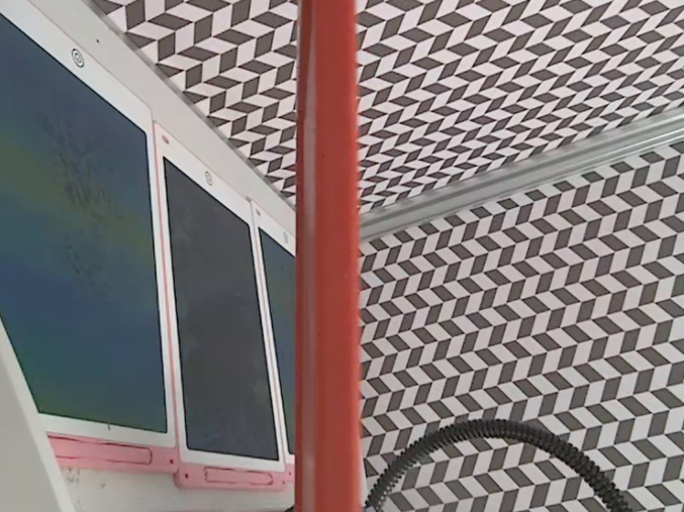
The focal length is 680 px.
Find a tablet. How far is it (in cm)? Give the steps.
Location: (58, 158)
Endpoints: (44, 17), (79, 465)
Size in pixels = √((79 − 44)² + (465 − 17)²) = 449 px
Physical size ≈ 30.0 cm
Depth = focal length × physical size ÷ size in pixels = 680 × 30.0 ÷ 449 = 45.4 cm
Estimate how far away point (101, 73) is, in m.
0.573
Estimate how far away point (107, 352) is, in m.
0.476
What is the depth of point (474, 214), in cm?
98.0
